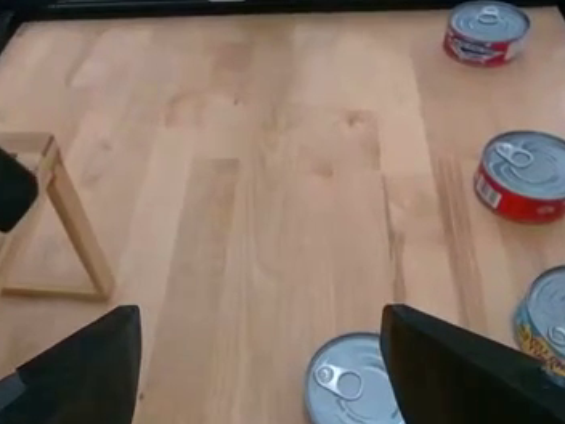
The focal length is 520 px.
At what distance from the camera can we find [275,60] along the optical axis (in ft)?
2.140

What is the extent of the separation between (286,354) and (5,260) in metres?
0.220

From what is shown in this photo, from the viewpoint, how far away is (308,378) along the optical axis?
0.351 m

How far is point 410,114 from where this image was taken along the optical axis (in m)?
0.582

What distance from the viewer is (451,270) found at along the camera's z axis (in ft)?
1.475

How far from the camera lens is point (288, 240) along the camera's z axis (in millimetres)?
469

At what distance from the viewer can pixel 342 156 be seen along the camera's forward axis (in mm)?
541

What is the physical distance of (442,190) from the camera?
510 millimetres

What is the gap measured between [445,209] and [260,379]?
23.3 cm

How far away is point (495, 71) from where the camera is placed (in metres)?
0.632

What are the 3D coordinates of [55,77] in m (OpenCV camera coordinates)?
(-0.288, -0.170, 0.638)

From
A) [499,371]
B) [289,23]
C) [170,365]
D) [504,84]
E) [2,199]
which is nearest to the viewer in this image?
[499,371]

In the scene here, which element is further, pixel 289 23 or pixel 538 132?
pixel 289 23

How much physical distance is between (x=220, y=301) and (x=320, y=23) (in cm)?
43.7

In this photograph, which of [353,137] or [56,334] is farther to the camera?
[353,137]

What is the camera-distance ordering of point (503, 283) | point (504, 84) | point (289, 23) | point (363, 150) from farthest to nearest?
point (289, 23) > point (504, 84) > point (363, 150) > point (503, 283)

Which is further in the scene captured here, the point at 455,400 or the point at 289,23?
the point at 289,23

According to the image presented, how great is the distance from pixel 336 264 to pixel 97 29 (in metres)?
0.496

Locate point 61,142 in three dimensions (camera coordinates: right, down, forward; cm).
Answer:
(-24.6, -7.8, 55.9)

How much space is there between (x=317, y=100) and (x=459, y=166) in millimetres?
170

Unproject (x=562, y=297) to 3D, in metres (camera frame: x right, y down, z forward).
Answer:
(0.199, 0.063, 0.397)

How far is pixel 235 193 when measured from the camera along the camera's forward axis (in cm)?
50.7

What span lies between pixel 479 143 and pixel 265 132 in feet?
0.702
